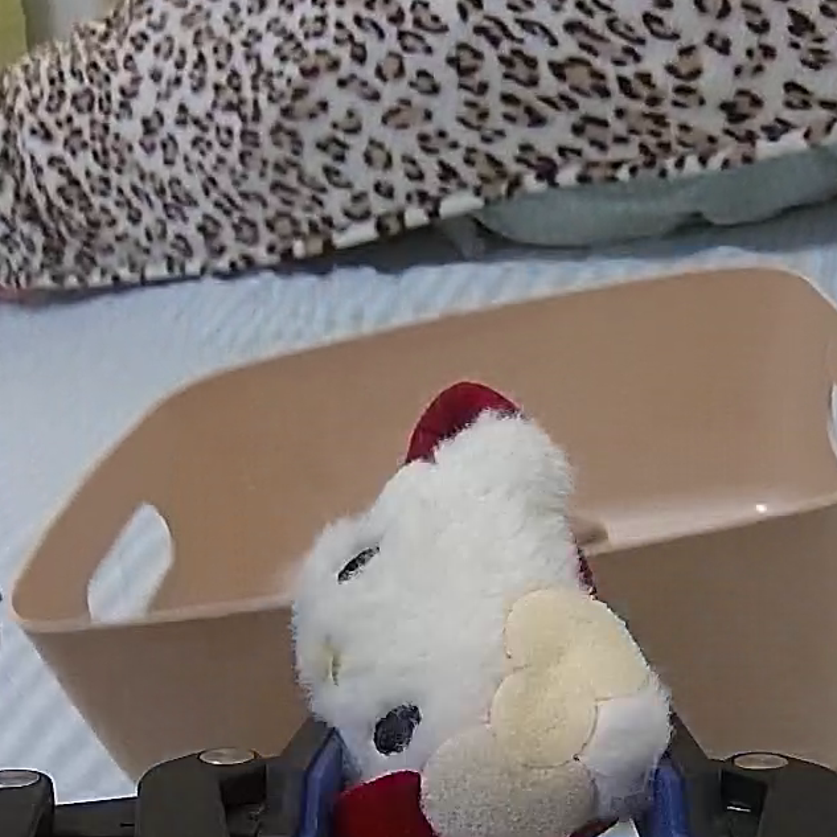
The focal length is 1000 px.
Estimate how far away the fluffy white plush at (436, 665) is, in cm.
12.4
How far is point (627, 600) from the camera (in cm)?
25.6
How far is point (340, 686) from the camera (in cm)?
11.9
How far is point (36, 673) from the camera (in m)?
0.450
